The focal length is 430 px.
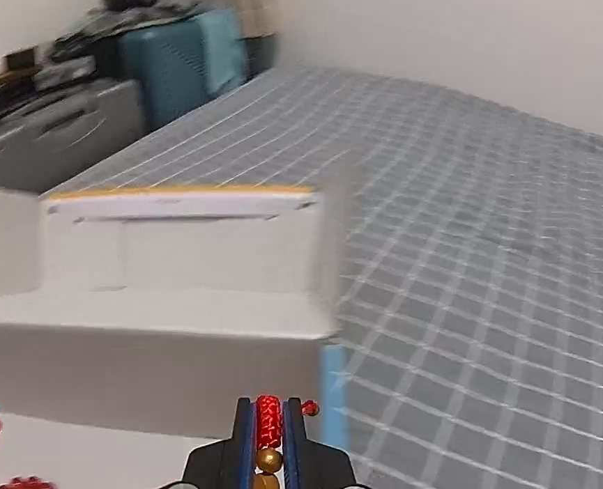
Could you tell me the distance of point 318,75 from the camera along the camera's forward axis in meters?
1.154

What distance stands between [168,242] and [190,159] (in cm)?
36.7

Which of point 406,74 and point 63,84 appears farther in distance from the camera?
point 406,74

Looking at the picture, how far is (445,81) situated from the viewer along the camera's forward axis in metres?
1.078

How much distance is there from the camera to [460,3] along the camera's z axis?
0.947 metres

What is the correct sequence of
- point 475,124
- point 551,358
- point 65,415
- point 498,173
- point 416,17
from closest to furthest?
point 65,415 < point 551,358 < point 498,173 < point 475,124 < point 416,17

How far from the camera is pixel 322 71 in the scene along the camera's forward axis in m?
1.182

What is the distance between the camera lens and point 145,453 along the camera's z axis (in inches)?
11.30

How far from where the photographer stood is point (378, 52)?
1126 millimetres

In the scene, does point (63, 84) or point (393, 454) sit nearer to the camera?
point (393, 454)

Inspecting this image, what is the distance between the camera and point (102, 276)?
1.511ft

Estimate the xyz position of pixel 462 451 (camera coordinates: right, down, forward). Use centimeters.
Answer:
(13.3, 16.0, 29.8)

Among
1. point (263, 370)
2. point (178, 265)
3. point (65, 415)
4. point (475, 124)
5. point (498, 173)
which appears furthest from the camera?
point (475, 124)

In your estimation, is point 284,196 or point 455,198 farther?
point 455,198

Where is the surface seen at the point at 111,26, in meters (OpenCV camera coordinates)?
(-0.441, -0.548, 0.874)

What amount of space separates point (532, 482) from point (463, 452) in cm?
6.7

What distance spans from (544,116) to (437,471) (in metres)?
1.031

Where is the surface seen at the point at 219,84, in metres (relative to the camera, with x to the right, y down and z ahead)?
(-0.218, -0.448, 1.118)

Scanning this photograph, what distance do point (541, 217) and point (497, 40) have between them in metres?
0.578

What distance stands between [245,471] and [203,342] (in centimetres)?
17.4

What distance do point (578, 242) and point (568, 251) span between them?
55 millimetres

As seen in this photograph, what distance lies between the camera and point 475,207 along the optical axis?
670 mm

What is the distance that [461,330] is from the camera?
0.424 metres
